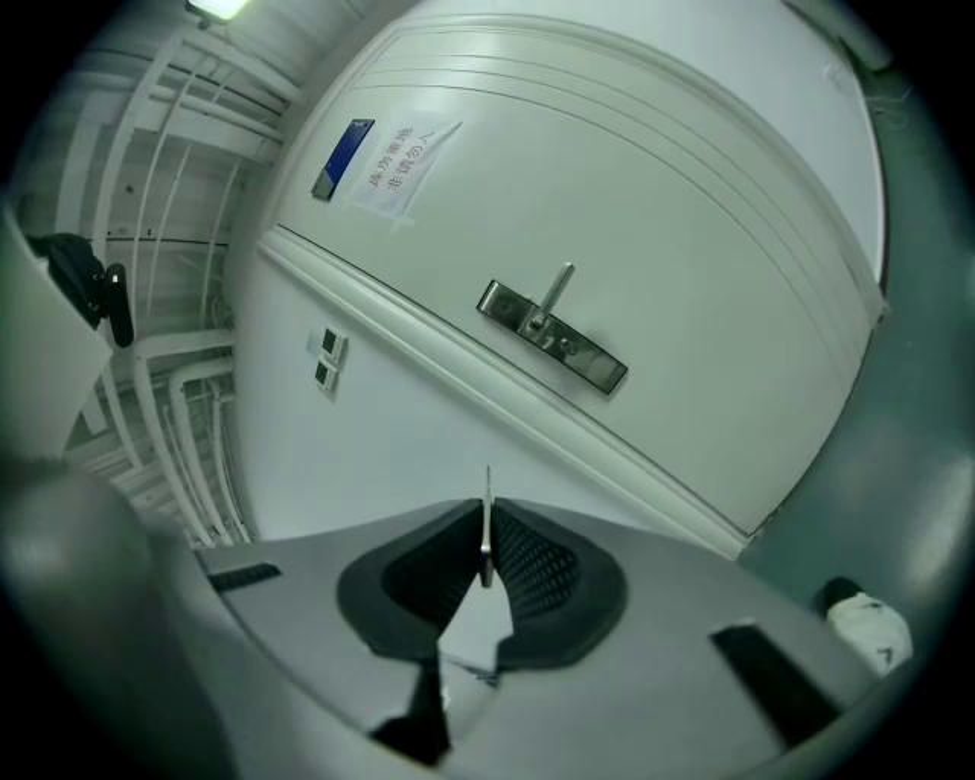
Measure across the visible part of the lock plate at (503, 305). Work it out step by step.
True span ≈ 32.7 cm
Edge pixels: (485, 292), (619, 380)
Span in the image = √((619 - 485)² + (380 - 292)²) = 160 px
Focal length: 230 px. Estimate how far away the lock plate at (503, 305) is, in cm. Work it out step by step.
Distance from the camera = focal length × true span / span in the image = 230 × 32.7 / 160 = 47.0 cm
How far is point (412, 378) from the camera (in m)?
0.55
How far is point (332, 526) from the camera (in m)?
0.86
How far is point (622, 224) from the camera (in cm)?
36.0
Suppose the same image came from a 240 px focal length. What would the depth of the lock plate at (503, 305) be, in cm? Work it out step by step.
Distance from the camera = focal length × true span / span in the image = 240 × 32.7 / 160 = 49.1 cm
